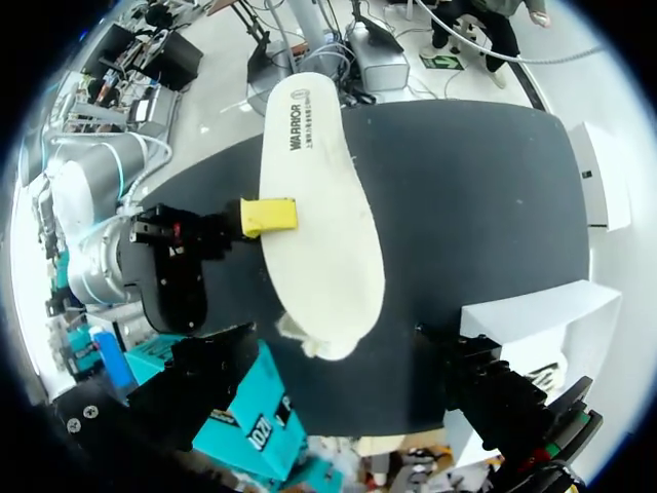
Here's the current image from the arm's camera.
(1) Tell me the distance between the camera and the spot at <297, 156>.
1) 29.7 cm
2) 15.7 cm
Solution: 2
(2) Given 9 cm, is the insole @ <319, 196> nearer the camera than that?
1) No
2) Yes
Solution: 1
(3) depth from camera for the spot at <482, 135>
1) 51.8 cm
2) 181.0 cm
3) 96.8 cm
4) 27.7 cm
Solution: 4
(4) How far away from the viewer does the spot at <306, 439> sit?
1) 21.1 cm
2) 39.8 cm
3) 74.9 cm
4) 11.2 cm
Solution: 2
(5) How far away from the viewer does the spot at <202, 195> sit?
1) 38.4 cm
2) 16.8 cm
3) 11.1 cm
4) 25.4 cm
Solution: 1
